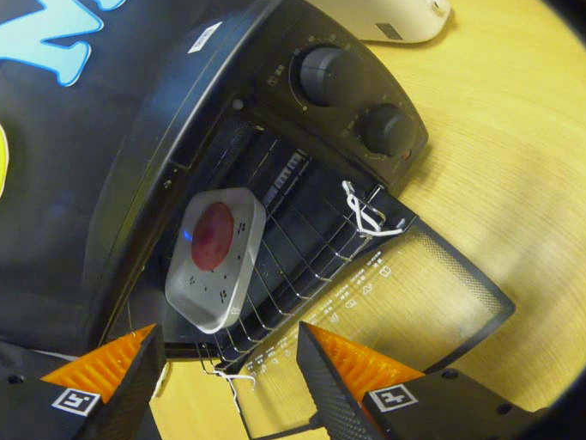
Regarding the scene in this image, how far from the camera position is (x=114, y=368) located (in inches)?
3.15

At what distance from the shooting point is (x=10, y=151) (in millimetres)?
326

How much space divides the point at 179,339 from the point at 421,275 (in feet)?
0.842

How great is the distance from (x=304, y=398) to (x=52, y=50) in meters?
0.765

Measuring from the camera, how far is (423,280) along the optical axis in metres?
0.202

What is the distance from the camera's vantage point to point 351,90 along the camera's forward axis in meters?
0.130

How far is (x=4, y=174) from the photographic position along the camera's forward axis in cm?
33.5

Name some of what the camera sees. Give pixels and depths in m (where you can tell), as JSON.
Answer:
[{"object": "black toaster oven", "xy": [226, 73], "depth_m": 0.104}, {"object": "white square plate", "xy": [235, 279], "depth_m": 0.250}, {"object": "table", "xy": [535, 159]}, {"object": "wire rack", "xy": [303, 262]}]

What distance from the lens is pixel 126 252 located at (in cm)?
13.2

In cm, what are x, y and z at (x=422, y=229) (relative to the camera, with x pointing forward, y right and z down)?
(21.7, 11.2, 0.9)

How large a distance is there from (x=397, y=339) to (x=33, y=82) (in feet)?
2.407

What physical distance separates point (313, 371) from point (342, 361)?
0.021 metres

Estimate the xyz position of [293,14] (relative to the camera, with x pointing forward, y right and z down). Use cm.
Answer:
(9.7, 0.8, -11.3)

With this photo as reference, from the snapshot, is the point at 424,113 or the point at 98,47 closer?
the point at 424,113

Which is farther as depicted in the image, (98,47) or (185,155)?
(98,47)

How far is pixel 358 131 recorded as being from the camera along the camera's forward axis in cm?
15.8

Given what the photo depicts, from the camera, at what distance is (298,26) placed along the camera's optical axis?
10.3cm

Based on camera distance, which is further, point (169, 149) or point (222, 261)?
point (222, 261)
